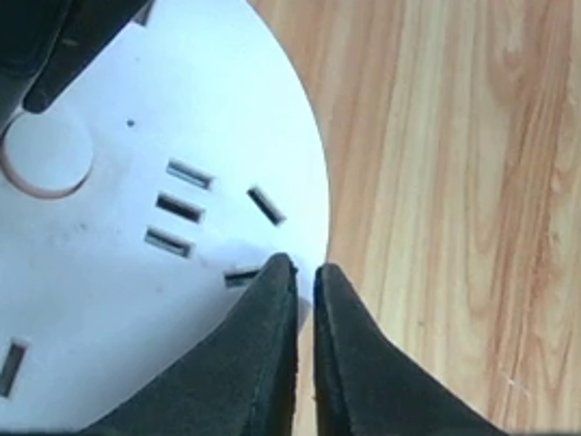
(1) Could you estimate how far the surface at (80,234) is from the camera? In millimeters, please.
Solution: 144 millimeters
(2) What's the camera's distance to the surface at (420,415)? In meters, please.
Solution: 0.086 meters
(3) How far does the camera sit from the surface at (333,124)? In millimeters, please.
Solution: 205 millimeters
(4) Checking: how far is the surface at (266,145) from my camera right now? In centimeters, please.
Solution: 16.3 centimeters
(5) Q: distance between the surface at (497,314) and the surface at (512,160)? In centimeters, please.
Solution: 3.9 centimeters
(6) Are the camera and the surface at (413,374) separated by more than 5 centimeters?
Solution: yes
